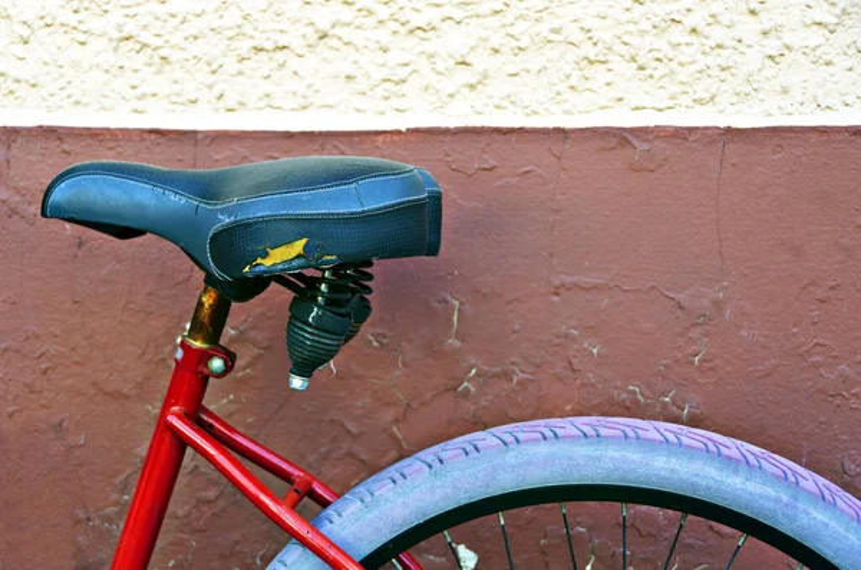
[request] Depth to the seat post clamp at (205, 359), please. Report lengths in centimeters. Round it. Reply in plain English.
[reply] Roughly 82 cm from the viewpoint.
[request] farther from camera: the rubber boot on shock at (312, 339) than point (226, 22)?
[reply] no
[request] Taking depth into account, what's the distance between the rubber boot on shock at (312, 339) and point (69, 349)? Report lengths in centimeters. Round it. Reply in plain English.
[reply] Roughly 37 cm.
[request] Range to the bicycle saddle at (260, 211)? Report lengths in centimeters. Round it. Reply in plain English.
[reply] It's about 74 cm away.
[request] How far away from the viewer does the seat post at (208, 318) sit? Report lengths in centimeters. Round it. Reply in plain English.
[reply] 82 cm, roughly.
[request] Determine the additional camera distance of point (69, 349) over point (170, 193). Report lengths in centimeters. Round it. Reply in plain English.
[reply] About 30 cm.
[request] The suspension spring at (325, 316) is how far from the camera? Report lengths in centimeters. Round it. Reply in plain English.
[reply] Roughly 78 cm.
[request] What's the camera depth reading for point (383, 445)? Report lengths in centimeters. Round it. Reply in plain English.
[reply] About 106 cm from the camera.
